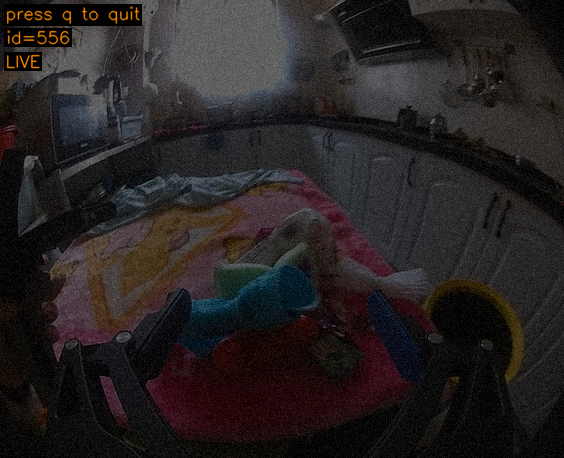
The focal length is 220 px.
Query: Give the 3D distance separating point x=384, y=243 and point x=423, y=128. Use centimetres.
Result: The vector from point x=384, y=243 to point x=423, y=128 has a length of 86.1 centimetres.
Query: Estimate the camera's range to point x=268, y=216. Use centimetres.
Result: Relative to the camera, point x=268, y=216 sits at a depth of 50.6 centimetres.
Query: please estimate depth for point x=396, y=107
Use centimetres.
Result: Looking through the camera, point x=396, y=107 is about 126.8 centimetres away.
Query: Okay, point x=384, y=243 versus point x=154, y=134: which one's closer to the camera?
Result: In the comparison between point x=384, y=243 and point x=154, y=134, the closer to the camera is point x=384, y=243.
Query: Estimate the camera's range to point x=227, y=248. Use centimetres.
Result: The photo places point x=227, y=248 at a depth of 40.3 centimetres.
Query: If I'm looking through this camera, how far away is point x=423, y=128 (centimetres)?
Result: In this image, the depth of point x=423, y=128 is roughly 109.3 centimetres.
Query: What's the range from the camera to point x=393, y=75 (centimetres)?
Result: By my estimate, point x=393, y=75 is 115.6 centimetres from the camera.
